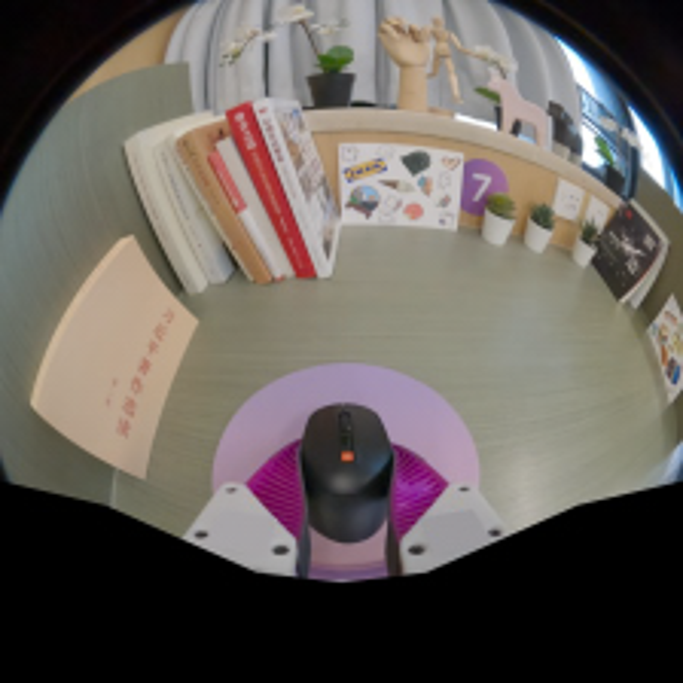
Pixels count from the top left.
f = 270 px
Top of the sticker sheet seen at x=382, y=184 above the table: 13.7 cm
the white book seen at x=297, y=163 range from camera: 25.8 cm
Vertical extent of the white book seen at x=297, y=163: 21.5 cm
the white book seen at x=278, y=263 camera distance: 33.2 cm
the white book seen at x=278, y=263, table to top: 19.3 cm
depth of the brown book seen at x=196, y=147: 19.2 cm
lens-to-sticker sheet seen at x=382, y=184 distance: 38.7 cm
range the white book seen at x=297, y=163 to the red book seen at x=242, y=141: 7.5 cm
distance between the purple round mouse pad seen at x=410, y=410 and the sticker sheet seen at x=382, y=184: 36.0 cm
